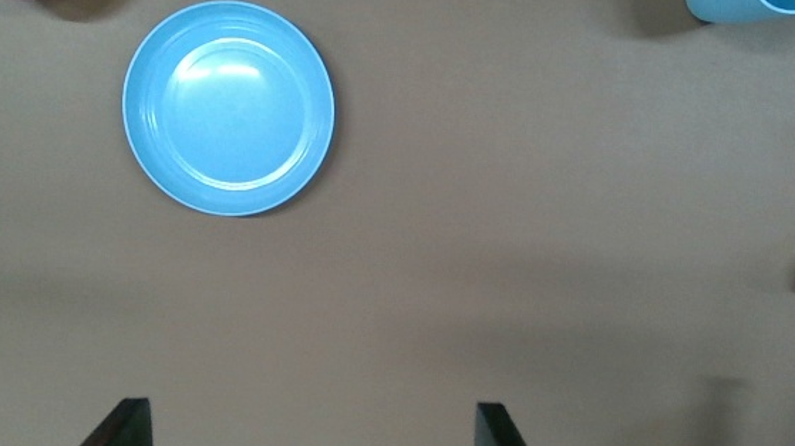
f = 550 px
> The sky-blue plate at (229, 105): nearer than 0.19 m to the end effector's fingertips?
No
